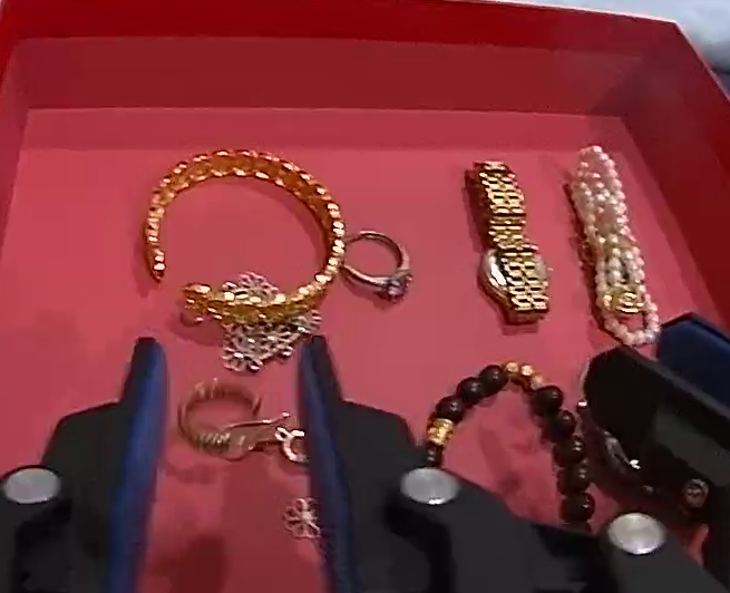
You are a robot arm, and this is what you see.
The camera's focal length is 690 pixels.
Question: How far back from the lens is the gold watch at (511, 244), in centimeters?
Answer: 20.9 centimeters or so.

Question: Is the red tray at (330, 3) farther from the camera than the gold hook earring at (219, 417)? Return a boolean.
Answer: true

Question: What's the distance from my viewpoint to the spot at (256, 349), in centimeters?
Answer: Approximately 18.1 centimeters.

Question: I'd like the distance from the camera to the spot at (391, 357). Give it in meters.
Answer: Maybe 0.190 meters.

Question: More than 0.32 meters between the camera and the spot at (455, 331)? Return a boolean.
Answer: false

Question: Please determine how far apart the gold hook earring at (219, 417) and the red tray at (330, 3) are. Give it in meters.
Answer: It comes to 0.126 meters.

